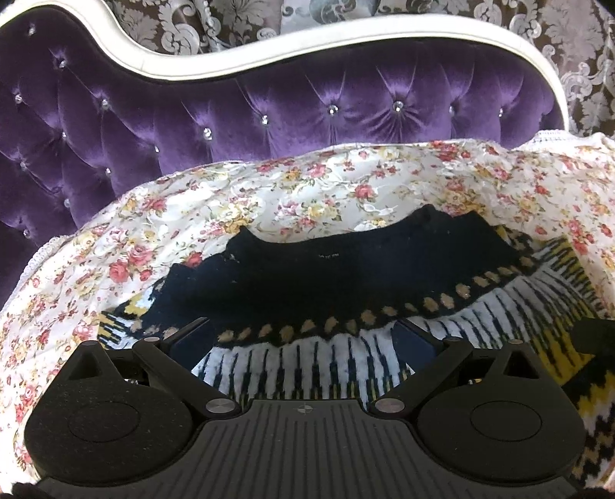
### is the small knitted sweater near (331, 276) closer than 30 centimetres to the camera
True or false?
True

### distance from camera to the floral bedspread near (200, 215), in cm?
29 centimetres

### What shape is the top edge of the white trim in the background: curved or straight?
Curved

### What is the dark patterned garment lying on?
It is lying on a bed cover with a floral print.

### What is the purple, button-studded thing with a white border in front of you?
It is a tufted, padded headboard.

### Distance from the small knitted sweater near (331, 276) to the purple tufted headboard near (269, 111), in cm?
28 centimetres

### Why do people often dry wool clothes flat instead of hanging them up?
Wet wool is heavy and can stretch out of shape when it hangs.

